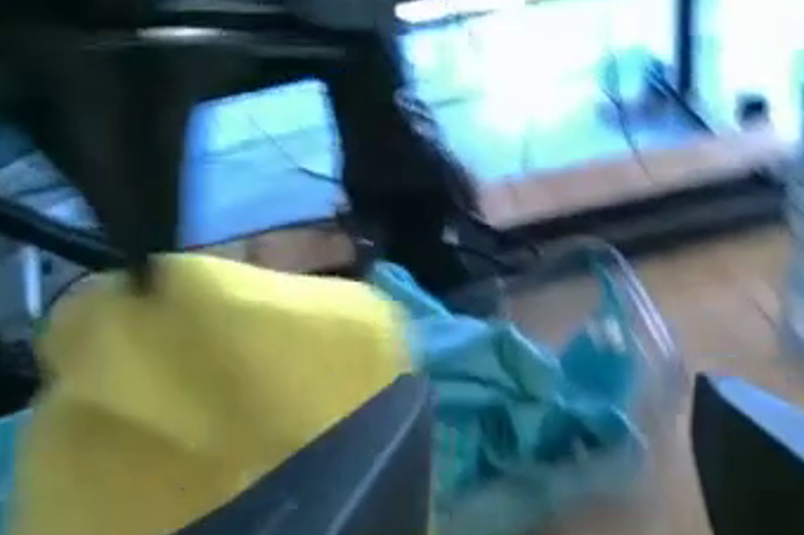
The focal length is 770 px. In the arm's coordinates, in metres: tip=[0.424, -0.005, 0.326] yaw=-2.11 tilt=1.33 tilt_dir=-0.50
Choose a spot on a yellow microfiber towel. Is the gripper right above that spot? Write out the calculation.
Yellow microfiber towel: at (237, 387)
Where the gripper would land: below the picture
Gap right in the picture ~ -0.092 m
Gap up in the picture ~ 0.076 m
Picture right, in the arm's axes = (cos(yaw), sin(yaw)) = (cos(-2.11), sin(-2.11)) = (-0.513, -0.858)
Picture up, in the arm's axes = (-sin(yaw), cos(yaw)) = (0.858, -0.513)
Move = gap right * picture right + gap up * picture up = -0.092 * (-0.513, -0.858) + 0.076 * (0.858, -0.513) = (0.112, 0.040) m
Goal = tip + move = (0.424, -0.005) + (0.112, 0.040) = (0.536, 0.035) m
Length of the move = sqrt(0.112**2 + 0.040**2) = 0.119 m
Lined up (within 0.02 m)? 0.119 >= 0.02, so no
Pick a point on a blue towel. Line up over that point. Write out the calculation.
Blue towel: at (537, 436)
Where the gripper would land: below the picture
Gap right in the picture ~ -0.026 m
Gap up in the picture ~ 0.238 m
Picture right, in the arm's axes = (cos(yaw), sin(yaw)) = (cos(-2.11), sin(-2.11)) = (-0.513, -0.858)
Picture up, in the arm's axes = (-sin(yaw), cos(yaw)) = (0.858, -0.513)
Move = gap right * picture right + gap up * picture up = -0.026 * (-0.513, -0.858) + 0.238 * (0.858, -0.513) = (0.218, -0.100) m
Goal = tip + move = (0.424, -0.005) + (0.218, -0.100) = (0.642, -0.105) m
Length of the move = sqrt(0.218**2 + (-0.100)**2) = 0.240 m
Lined up before the move (within 0.02 m)? 0.240 >= 0.02, so no
